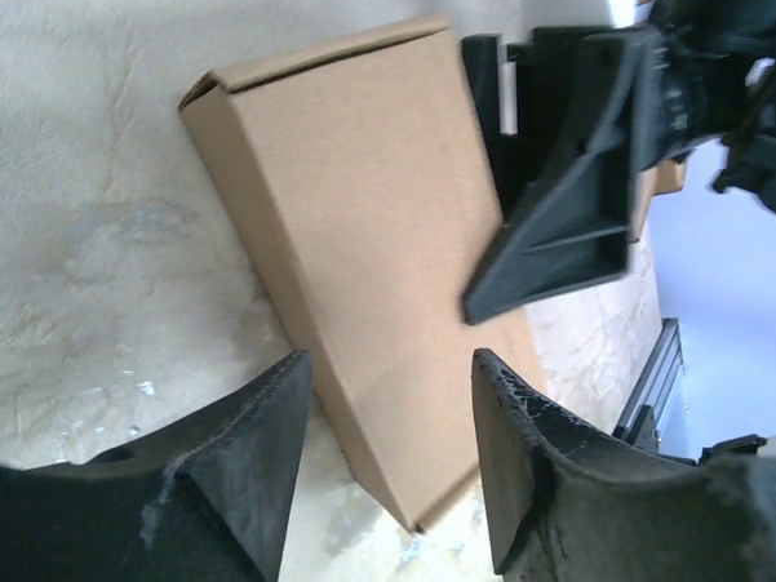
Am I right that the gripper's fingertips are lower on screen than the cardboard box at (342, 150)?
yes
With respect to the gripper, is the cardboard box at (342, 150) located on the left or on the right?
left
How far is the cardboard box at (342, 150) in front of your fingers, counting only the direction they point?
~6.5 centimeters
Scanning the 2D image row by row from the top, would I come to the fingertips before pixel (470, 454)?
yes
